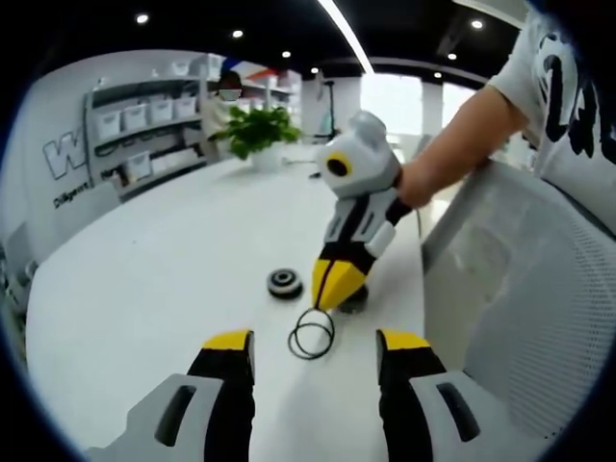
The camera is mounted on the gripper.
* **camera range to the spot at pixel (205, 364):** 65 mm
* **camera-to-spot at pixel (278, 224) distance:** 404 mm
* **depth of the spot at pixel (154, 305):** 211 mm
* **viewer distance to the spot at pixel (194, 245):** 345 mm
